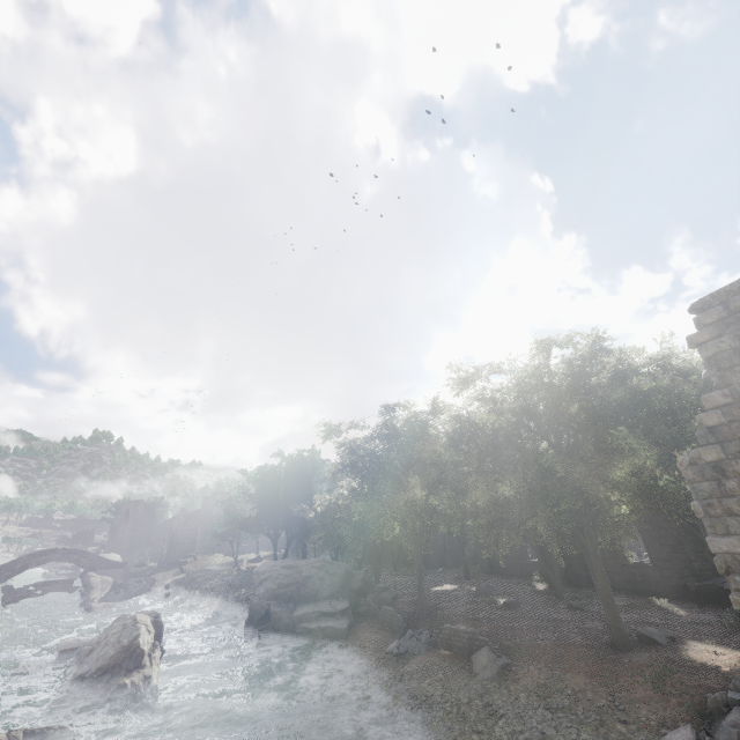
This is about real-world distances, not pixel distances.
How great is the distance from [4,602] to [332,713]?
153 feet

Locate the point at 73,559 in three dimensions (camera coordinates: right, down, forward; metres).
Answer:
(-38.70, 24.67, 48.28)

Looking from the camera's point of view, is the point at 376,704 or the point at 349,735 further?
the point at 376,704

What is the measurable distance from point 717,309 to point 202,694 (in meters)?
25.0

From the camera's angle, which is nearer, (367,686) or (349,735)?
(349,735)

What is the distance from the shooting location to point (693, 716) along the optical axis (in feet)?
31.7

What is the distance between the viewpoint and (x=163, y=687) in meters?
18.6

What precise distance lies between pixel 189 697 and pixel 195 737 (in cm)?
376

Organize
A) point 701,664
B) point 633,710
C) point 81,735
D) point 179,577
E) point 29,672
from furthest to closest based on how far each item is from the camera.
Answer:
point 179,577, point 29,672, point 81,735, point 701,664, point 633,710

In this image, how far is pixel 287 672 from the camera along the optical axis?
17.4 meters

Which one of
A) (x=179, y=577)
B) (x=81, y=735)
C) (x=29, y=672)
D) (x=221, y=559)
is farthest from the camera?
(x=221, y=559)

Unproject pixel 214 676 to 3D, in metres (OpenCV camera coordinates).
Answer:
(-7.93, 15.66, 18.88)

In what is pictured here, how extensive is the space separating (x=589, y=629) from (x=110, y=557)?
80046mm

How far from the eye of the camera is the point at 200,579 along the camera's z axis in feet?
133

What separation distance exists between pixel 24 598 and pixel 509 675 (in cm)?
5512

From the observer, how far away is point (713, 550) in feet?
30.0

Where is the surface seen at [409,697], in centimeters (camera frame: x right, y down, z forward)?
(144, 1186, 1338)

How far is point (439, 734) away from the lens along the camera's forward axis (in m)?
11.3

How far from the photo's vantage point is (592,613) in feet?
60.7

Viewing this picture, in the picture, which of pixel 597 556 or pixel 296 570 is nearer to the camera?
pixel 597 556

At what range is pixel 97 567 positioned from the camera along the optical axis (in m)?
49.4

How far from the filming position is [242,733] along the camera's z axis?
13.8m

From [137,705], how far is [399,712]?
36.8 ft
